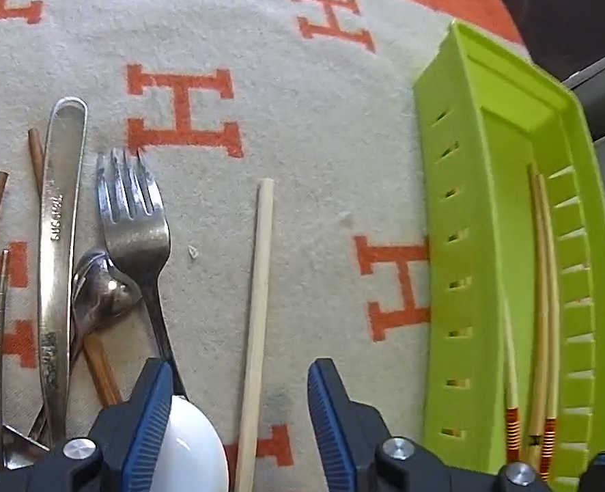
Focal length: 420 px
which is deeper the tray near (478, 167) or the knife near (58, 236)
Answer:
tray
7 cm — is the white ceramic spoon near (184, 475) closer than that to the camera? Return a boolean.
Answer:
false
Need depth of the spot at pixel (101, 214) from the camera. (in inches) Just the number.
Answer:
5
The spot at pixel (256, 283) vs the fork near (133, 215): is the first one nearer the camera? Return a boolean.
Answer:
false
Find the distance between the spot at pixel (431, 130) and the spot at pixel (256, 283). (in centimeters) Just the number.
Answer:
12
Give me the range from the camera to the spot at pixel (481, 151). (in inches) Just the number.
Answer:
6
